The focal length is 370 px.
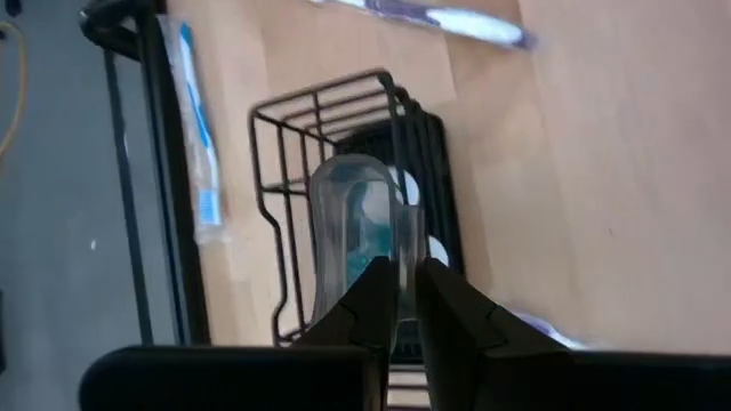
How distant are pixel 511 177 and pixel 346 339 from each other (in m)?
0.190

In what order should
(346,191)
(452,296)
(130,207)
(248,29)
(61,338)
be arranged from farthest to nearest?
1. (61,338)
2. (130,207)
3. (248,29)
4. (346,191)
5. (452,296)

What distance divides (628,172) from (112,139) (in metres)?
1.968

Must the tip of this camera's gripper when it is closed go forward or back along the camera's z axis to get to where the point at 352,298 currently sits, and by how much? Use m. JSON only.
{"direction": "back", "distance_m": 0.033}

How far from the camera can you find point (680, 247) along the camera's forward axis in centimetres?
19.0

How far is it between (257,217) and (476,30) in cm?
20.8

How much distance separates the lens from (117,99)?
1.638 meters

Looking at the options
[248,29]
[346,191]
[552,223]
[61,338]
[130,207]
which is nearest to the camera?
[346,191]

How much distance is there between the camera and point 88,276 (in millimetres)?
1713

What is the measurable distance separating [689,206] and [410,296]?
0.590 ft

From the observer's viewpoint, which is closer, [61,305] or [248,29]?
[248,29]

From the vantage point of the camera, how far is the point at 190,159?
1.067ft

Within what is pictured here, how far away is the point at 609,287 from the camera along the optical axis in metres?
0.202

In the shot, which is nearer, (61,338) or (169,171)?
(169,171)

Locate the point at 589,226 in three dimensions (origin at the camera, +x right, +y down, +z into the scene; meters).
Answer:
(0.124, 0.010, 0.206)

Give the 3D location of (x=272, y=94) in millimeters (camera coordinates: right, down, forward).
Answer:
(-77, -91, 293)

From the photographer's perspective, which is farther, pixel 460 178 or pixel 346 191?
pixel 460 178

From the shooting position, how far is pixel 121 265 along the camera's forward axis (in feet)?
5.328

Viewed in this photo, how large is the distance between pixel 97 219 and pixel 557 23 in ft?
6.605

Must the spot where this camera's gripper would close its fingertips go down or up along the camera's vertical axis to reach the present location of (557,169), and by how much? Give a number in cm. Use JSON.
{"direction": "up", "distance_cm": 4.2}

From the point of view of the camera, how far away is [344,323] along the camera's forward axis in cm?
6.6

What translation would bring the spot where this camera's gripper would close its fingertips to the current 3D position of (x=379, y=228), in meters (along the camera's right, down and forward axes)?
(-0.007, -0.012, 0.015)

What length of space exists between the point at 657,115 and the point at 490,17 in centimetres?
10.8

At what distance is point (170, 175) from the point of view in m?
0.317

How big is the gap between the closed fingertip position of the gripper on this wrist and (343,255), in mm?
24

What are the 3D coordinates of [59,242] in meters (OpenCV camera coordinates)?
(-1.522, 0.164, 1.800)

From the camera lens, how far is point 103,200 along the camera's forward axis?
1.673 metres
